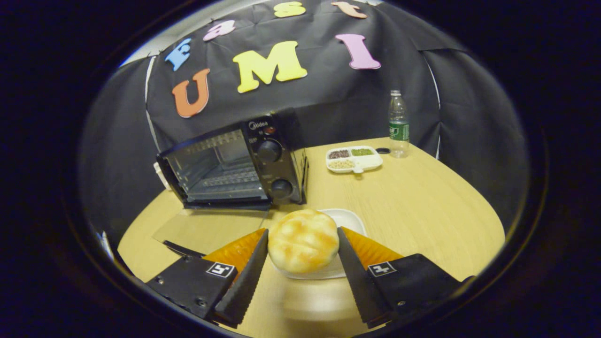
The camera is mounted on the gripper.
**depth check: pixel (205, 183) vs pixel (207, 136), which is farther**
Pixel (205, 183)

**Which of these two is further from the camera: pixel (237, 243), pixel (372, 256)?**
Pixel (237, 243)

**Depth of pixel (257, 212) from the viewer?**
29.4 centimeters

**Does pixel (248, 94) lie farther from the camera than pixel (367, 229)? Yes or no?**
Yes

